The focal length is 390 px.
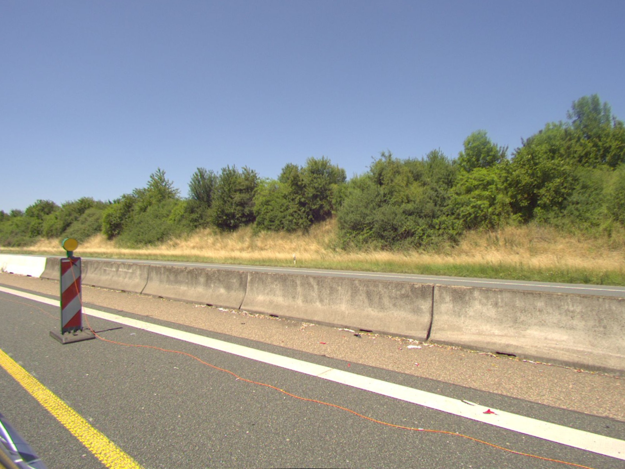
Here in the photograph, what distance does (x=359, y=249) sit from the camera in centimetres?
3017

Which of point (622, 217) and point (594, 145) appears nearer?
point (622, 217)

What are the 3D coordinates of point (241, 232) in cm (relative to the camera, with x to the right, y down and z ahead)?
(-795, -20, 4341)

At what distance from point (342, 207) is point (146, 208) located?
34959mm

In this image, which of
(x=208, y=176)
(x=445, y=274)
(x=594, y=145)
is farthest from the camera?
(x=208, y=176)

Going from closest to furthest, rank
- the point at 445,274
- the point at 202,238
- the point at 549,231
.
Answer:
the point at 445,274
the point at 549,231
the point at 202,238

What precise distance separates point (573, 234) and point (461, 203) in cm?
725

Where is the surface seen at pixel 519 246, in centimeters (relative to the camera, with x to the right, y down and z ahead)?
(1290, 73, 2433)

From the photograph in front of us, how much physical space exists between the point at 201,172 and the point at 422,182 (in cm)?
3086

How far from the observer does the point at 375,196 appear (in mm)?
32457

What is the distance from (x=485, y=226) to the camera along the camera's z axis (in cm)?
2698

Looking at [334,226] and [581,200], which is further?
[334,226]

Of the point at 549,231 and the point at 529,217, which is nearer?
the point at 549,231

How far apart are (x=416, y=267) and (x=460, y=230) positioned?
20.3ft

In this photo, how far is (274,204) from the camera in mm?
41719

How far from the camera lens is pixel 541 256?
2294 centimetres

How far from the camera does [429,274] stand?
2255 cm

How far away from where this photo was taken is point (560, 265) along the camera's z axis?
64.1ft

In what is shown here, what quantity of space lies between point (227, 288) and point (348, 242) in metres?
23.6

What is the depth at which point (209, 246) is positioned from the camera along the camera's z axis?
4302 centimetres

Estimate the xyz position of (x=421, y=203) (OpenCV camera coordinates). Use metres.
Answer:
(8.22, -2.29, 29.42)

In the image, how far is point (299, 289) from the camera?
23.3ft

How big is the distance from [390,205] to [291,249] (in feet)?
32.4
